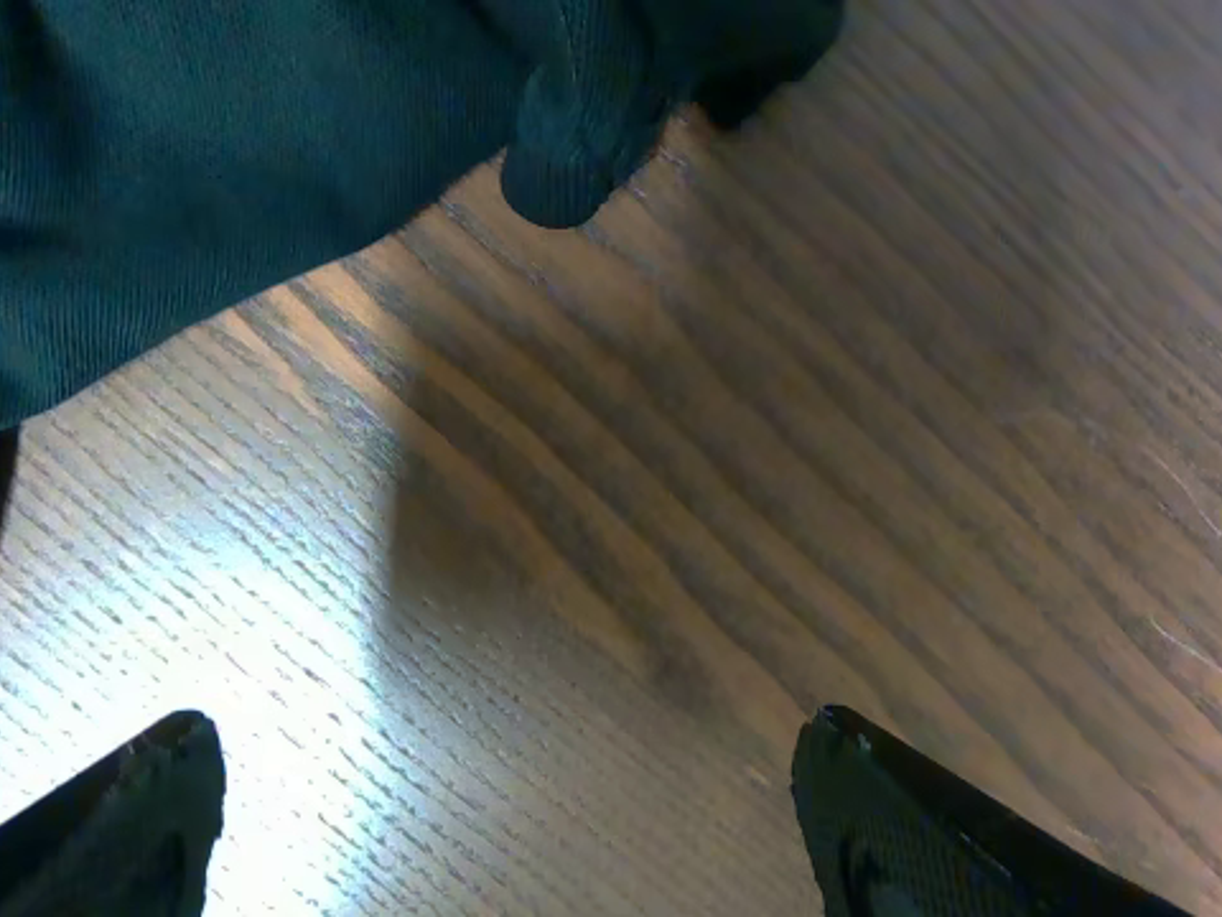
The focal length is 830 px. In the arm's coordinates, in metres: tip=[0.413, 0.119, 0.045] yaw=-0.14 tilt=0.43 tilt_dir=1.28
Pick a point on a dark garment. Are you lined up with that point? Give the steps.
Dark garment: pixel (11, 177)
Going straight down, the gripper lands at: (486, 636)
Error right in the image ≈ -0.073 m
Error up in the image ≈ 0.075 m
Image right, in the arm's axes = (cos(yaw), sin(yaw)) = (cos(-0.14), sin(-0.14)) = (0.990, -0.140)
Image up, in the arm's axes = (-sin(yaw), cos(yaw)) = (0.140, 0.990)
Move = error right × image right + error up × image up = -0.073 × (0.990, -0.140) + 0.075 × (0.140, 0.990) = (-0.062, 0.084) m
Goal = tip + move = (0.413, 0.119) + (-0.062, 0.084) = (0.351, 0.203) m
Length of the move = √((-0.062)² + 0.084²) = 0.104 m
Lined up (within 0.02 m)? 0.104 ≥ 0.02, so no
